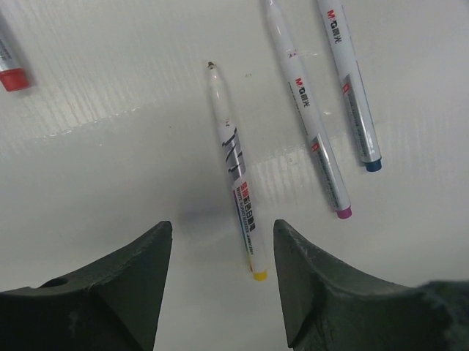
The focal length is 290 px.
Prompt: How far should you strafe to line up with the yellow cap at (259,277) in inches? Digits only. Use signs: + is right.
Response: 0.9

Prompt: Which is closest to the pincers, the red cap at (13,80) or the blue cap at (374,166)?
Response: blue cap

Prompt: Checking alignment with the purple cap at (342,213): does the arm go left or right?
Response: right

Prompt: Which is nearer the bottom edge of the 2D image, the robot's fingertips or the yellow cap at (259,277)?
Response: the yellow cap at (259,277)

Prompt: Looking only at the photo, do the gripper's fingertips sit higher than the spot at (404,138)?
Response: no

